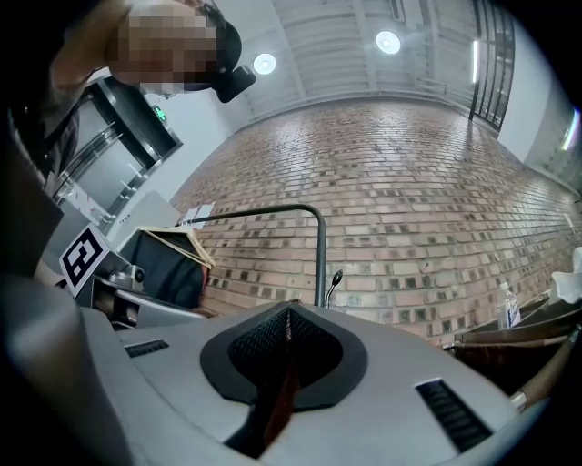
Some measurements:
The spot at (324,187) is at a depth of 82.6 cm.
The spot at (313,174) appears at a camera distance of 93.4 cm.
The estimated depth of the spot at (204,201) from the camera is 126.3 cm.
Looking at the spot at (182,274) and the spot at (313,167), the one further back is the spot at (313,167).
The range from the camera to the spot at (396,217) is 57.0 cm.
The distance of the spot at (313,167) from the spot at (204,201) is about 112.1 cm.
The spot at (292,305) lies at roughly 10.6 cm from the camera.
The real-world distance between the spot at (292,305) and the spot at (182,274) is approximately 78.0 cm.
